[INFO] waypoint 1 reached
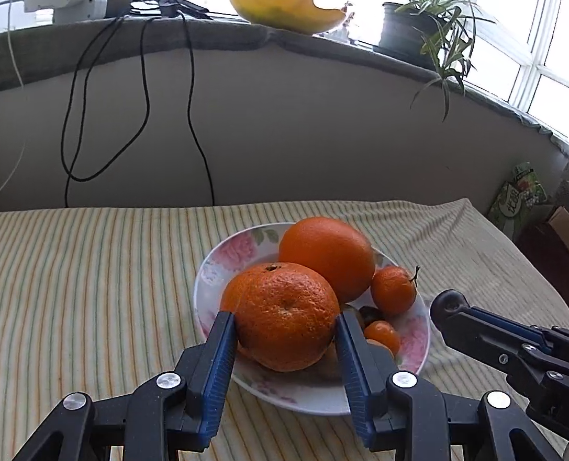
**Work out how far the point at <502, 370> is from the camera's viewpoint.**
around 4.4 in

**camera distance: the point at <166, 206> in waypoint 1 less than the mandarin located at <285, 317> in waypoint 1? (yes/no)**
no

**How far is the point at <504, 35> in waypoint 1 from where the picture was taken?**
around 48.0 in

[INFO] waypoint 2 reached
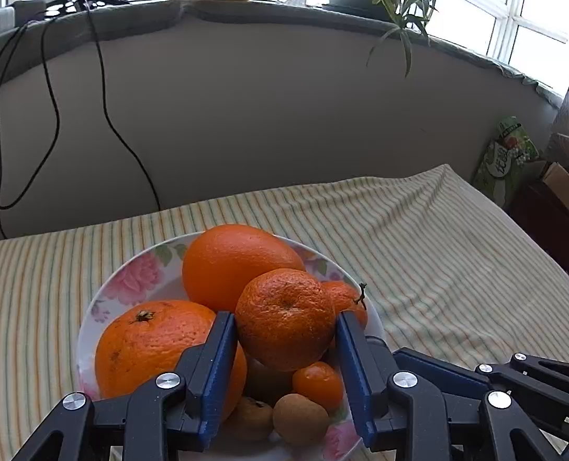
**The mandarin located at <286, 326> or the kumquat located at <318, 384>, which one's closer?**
the mandarin

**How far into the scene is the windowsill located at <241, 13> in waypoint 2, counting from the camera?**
around 12.8 in

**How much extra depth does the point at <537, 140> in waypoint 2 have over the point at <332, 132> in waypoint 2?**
around 11.3 in

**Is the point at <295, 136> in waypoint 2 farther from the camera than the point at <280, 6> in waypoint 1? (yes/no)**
yes

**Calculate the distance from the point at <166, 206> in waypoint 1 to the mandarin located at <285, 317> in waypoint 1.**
around 16.9 in

